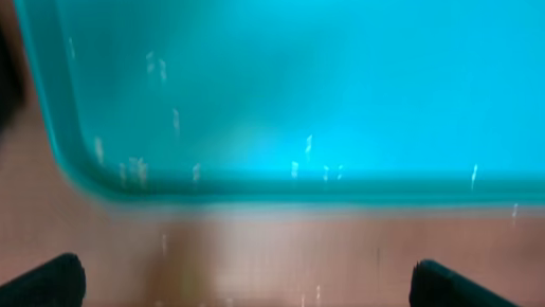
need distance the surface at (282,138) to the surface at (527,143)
I'd say 0.185 m.
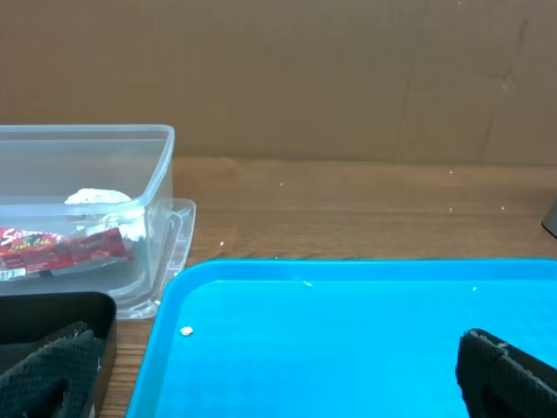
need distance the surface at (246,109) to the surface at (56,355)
I'd say 0.533 m.
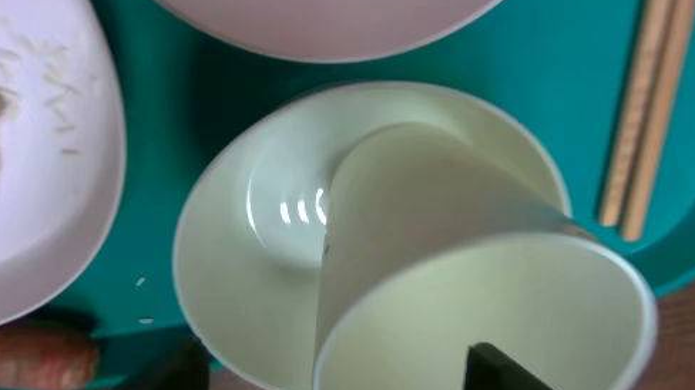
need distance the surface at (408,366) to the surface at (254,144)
I'd say 0.089 m.
